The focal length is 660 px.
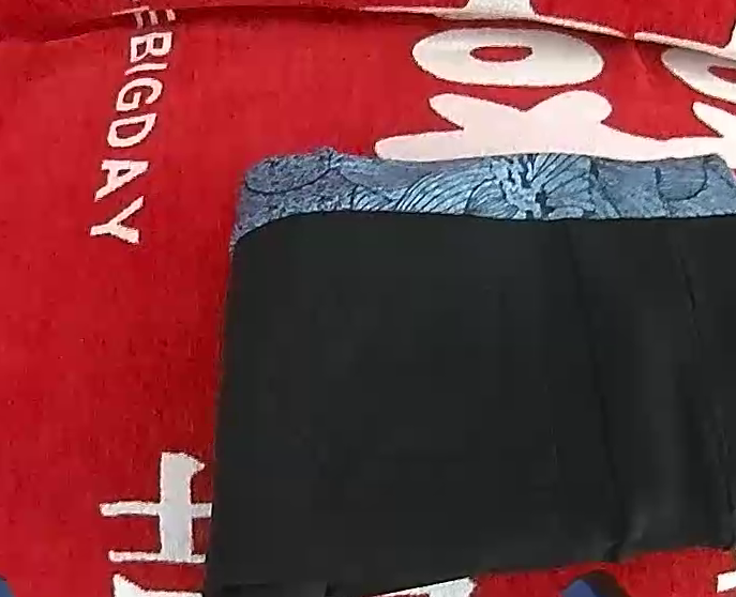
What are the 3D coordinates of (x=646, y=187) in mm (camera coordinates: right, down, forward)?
(142, -59, 314)

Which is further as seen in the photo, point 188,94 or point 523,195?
point 188,94

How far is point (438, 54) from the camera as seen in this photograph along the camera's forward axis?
17.78 inches

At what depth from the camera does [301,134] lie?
1.370ft

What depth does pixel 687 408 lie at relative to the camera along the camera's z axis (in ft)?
0.91

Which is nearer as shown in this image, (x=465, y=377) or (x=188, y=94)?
(x=465, y=377)

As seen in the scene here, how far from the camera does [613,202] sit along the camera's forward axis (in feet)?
1.03

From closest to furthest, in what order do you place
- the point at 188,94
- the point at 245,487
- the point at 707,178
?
the point at 245,487, the point at 707,178, the point at 188,94

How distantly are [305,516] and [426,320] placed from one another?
0.10m

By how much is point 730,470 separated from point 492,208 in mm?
167

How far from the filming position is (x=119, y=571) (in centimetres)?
31.1

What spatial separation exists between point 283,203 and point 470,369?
11.7 cm

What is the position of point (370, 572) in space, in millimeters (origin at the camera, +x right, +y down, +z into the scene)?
(3, 111, 254)

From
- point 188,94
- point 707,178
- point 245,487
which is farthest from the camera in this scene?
point 188,94

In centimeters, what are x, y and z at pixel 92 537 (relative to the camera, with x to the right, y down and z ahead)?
(-14.7, 12.8, 31.7)

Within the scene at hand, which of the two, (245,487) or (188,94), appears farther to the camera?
(188,94)

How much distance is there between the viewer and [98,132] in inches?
16.86

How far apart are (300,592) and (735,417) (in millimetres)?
215

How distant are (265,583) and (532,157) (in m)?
0.24

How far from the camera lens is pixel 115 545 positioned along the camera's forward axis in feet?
1.03

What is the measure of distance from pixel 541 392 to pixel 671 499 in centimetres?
7.7

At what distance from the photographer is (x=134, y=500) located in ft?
1.06

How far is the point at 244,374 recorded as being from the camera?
28.2 cm
